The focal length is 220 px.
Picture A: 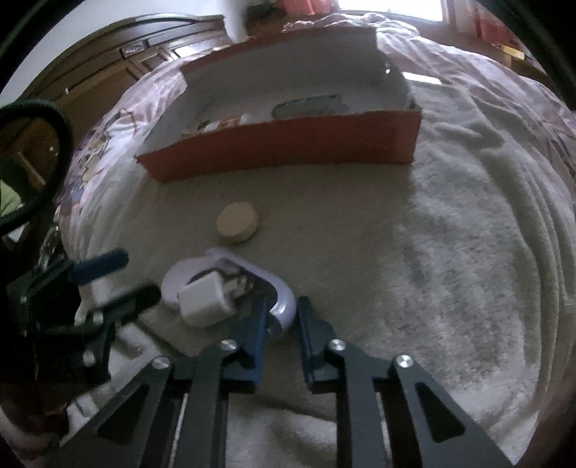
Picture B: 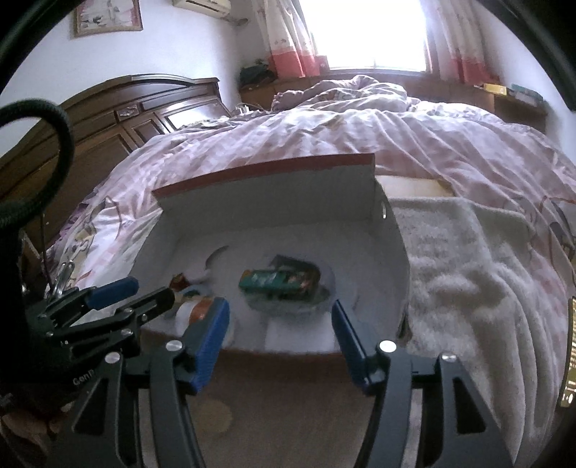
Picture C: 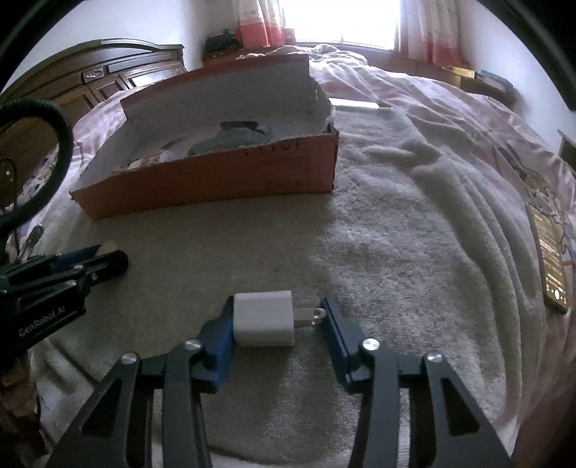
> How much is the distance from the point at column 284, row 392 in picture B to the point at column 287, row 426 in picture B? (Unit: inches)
1.2
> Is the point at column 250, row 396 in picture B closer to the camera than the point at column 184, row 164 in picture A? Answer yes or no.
yes
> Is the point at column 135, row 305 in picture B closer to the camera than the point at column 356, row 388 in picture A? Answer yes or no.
no
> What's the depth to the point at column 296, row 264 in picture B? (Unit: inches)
7.7
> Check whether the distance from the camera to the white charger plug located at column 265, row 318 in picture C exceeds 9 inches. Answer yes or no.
no
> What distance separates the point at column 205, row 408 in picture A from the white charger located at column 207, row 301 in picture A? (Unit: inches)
3.0
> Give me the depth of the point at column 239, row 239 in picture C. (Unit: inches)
6.0
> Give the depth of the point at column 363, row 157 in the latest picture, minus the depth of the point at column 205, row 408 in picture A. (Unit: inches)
5.8
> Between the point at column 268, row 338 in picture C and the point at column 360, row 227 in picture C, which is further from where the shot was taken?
point at column 360, row 227 in picture C
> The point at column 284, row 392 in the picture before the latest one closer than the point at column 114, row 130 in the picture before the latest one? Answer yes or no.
yes
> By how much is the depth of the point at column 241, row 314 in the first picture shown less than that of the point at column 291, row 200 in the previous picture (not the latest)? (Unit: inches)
4.3
